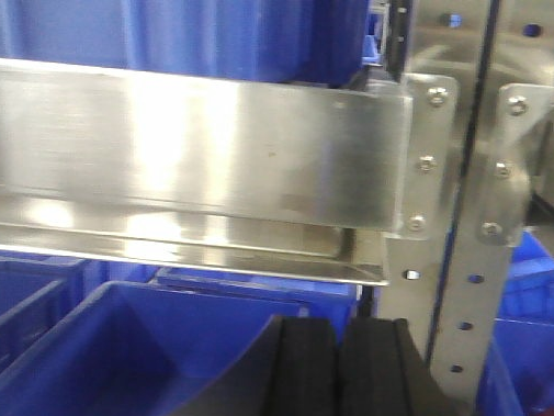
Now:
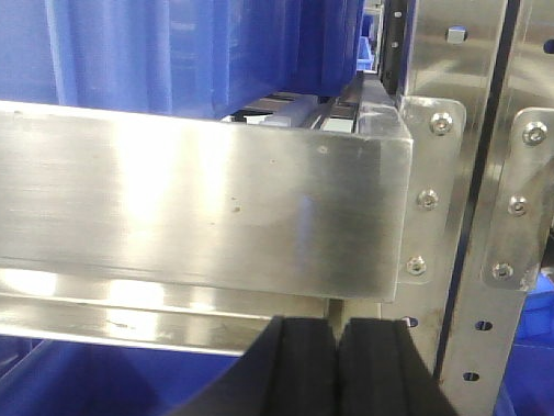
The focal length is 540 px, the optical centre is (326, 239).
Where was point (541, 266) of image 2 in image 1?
[525, 224]
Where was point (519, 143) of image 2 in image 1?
[504, 114]
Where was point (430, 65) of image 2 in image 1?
[427, 48]
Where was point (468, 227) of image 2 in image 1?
[462, 191]
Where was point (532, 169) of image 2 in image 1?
[515, 137]
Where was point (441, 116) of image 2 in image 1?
[437, 90]
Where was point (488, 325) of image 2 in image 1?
[480, 278]
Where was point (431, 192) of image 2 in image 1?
[429, 158]
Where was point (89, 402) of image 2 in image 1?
[112, 373]
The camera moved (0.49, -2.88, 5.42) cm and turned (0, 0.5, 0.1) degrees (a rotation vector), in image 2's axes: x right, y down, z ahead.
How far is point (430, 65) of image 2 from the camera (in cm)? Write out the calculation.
Same point in image 1: (427, 48)
Lens distortion: small
Without the rotation = (427, 48) rotated by (0, -0.5, -0.1) degrees = (422, 48)
Shift in y = 48 - 65 = -17 px
Pixels from centre = 48 - 239 = -191 px
Depth = (focal length × move down - pixels from centre × move ahead) / shift = (540 × (-2.88) - (-191) × 5.42) / (-17) = (-1555.2 - (-1035.22)) / (-17) = -519.98 / (-17) = 30.6 cm
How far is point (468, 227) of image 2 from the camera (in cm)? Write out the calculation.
Same point in image 1: (462, 191)
Lens distortion: small
Without the rotation = (462, 191) rotated by (0, -0.5, -0.1) degrees = (457, 191)
Shift in y = 191 - 227 = -36 px
Pixels from centre = 191 - 239 = -48 px
Depth = (focal length × move down - pixels from centre × move ahead) / shift = (540 × (-2.88) - (-48) × 5.42) / (-36) = (-1555.2 - (-260.16)) / (-36) = -1295.04 / (-36) = 36.0 cm
